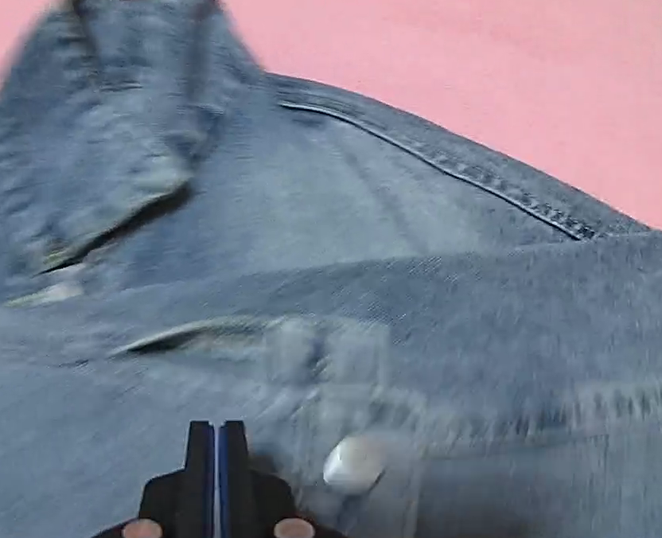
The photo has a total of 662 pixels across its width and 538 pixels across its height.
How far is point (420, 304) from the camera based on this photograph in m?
0.175

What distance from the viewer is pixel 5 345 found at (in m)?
0.160

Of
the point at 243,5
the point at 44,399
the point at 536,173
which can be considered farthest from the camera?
the point at 243,5

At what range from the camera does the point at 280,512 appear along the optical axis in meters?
0.083

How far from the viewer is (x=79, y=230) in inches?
7.47

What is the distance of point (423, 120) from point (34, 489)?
23.0 cm

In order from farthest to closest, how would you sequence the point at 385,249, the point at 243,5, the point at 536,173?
the point at 243,5 → the point at 536,173 → the point at 385,249

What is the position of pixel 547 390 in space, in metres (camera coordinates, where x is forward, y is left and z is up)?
(0.158, -0.079, -0.040)

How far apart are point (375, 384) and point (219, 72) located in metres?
0.161

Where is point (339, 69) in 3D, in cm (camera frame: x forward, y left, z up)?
(25.2, -0.9, 10.9)

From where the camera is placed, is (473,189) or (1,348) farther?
(473,189)

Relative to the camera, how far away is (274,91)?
226 mm

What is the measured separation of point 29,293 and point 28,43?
0.526 ft

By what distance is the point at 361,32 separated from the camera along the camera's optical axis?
272mm

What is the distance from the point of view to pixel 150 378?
0.519ft

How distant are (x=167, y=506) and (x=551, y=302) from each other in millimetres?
154

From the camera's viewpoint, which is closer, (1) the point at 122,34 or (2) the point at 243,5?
(1) the point at 122,34

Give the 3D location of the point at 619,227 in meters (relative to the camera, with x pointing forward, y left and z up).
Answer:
(0.201, -0.138, 0.022)

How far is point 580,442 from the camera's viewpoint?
0.148 meters

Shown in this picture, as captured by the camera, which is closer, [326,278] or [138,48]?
[326,278]

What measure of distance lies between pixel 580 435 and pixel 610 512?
0.030 m

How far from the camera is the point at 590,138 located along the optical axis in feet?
0.767

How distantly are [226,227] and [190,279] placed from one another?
1.07 inches
